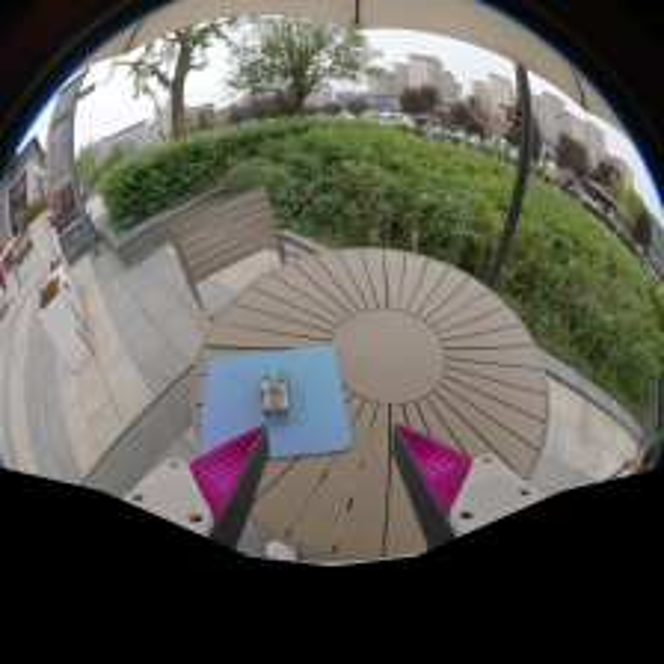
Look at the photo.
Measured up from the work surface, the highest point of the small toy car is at 33 millimeters.
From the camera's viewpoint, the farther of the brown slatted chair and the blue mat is the brown slatted chair.
